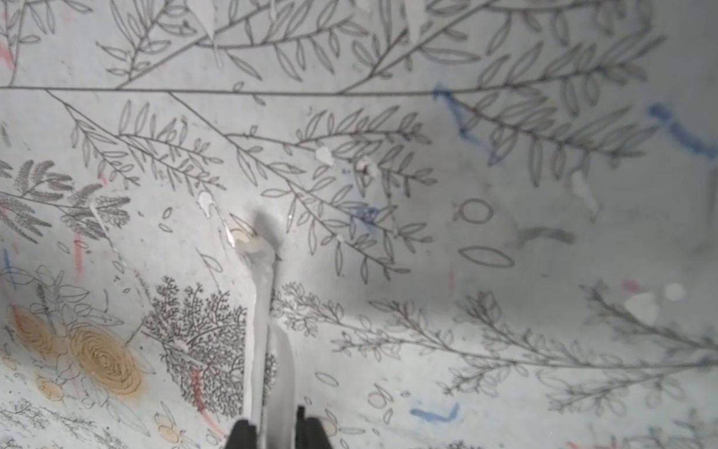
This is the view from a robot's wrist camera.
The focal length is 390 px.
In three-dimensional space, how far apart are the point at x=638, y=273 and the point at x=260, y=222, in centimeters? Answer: approx 8.6 centimeters
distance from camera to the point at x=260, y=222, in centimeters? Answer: Estimated at 10.6 centimeters.
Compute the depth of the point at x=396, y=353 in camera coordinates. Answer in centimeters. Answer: Maybe 11.8 centimeters.
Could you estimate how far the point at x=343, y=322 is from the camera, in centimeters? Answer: About 11.7 centimeters from the camera.
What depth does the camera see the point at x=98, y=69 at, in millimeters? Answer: About 93 millimeters from the camera.
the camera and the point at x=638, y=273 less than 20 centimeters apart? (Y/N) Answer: Y
